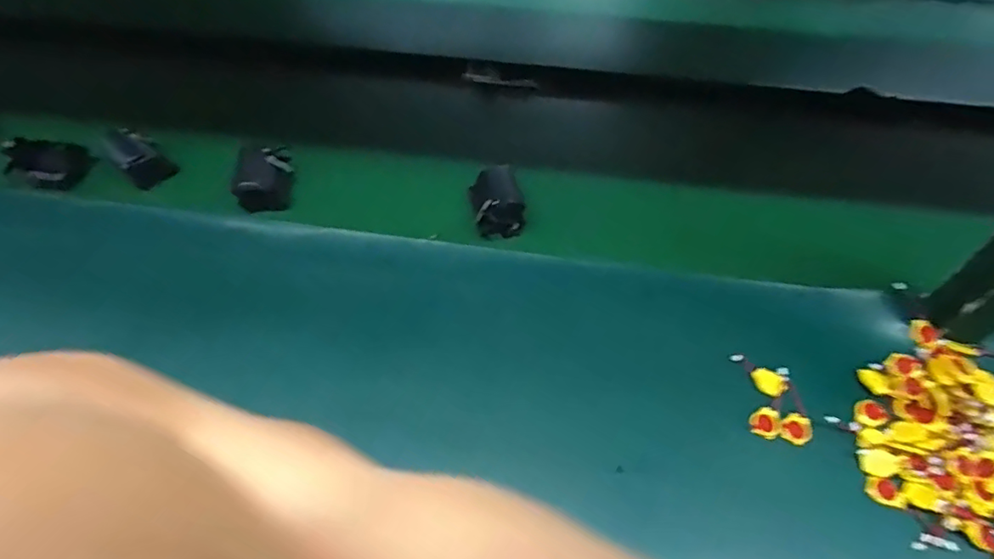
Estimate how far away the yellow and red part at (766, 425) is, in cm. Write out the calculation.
Opposite edges: (766, 406), (766, 439)
Physical span ≈ 2.6 cm
Apparent span = 439 - 406 = 33 px
Focal length ≈ 530 px
Depth = focal length × physical span / apparent span = 530 × 2.6 / 33 = 41.8 cm
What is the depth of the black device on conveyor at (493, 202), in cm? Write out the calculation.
Opposite edges: (502, 164), (502, 238)
Physical span ≈ 7.7 cm
Apparent span = 238 - 164 = 74 px
Depth = focal length × physical span / apparent span = 530 × 7.7 / 74 = 55.1 cm
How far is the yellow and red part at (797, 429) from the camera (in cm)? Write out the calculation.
Opposite edges: (779, 430), (812, 430)
Physical span ≈ 2.7 cm
Apparent span = 812 - 779 = 33 px
Depth = focal length × physical span / apparent span = 530 × 2.7 / 33 = 43.4 cm
